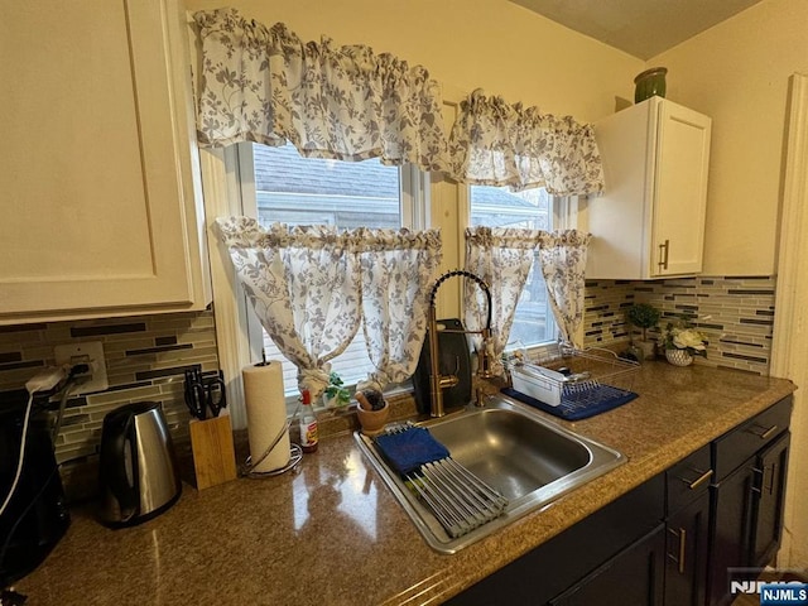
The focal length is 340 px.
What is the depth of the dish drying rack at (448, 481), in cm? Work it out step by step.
Endpoints: (398, 427), (484, 525)
Physical span ≈ 30.5 cm
Span in pixels = √((484 − 398)² + (525 − 427)²) = 130 px
Depth = focal length × physical span / span in pixels = 340 × 30.5 / 130 = 79.8 cm
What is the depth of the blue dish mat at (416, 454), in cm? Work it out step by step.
Endpoints: (383, 460), (434, 436)
Physical span ≈ 16.4 cm
Span in pixels = √((434 − 383)² + (460 − 436)²) = 56 px
Depth = focal length × physical span / span in pixels = 340 × 16.4 / 56 = 99.6 cm
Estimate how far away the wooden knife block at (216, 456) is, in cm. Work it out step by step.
Endpoints: (209, 419), (218, 485)
Physical span ≈ 17.0 cm
Span in pixels = √((218 − 209)² + (485 − 419)²) = 67 px
Depth = focal length × physical span / span in pixels = 340 × 17.0 / 67 = 86.3 cm
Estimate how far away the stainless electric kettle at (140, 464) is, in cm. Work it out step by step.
Endpoints: (136, 402), (140, 523)
Physical span ≈ 26.6 cm
Span in pixels = √((140 − 136)² + (523 − 402)²) = 121 px
Depth = focal length × physical span / span in pixels = 340 × 26.6 / 121 = 74.7 cm
